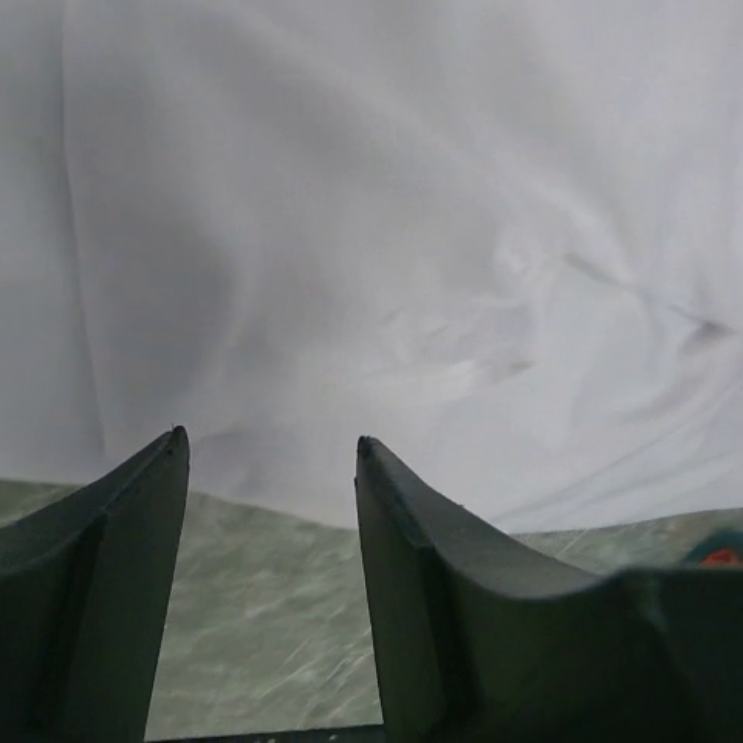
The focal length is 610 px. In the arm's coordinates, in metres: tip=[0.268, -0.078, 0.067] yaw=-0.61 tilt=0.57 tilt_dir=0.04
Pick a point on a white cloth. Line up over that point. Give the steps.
White cloth: pixel (474, 232)
Spot straight below the gripper: (196, 346)
Error right in the image ≈ 0.105 m
Error up in the image ≈ 0.023 m
Image right, in the arm's axes = (cos(yaw), sin(yaw)) = (cos(-0.61), sin(-0.61)) = (0.820, -0.573)
Image up, in the arm's axes = (-sin(yaw), cos(yaw)) = (0.573, 0.820)
Move = error right × image right + error up × image up = 0.105 × (0.820, -0.573) + 0.023 × (0.573, 0.820) = (0.099, -0.041) m
New position = tip + move = (0.268, -0.078) + (0.099, -0.041) = (0.367, -0.119) m
Distance to move = √(0.099² + (-0.041)²) = 0.107 m
Lined up already (within 0.02 m)? 0.107 ≥ 0.02, so no
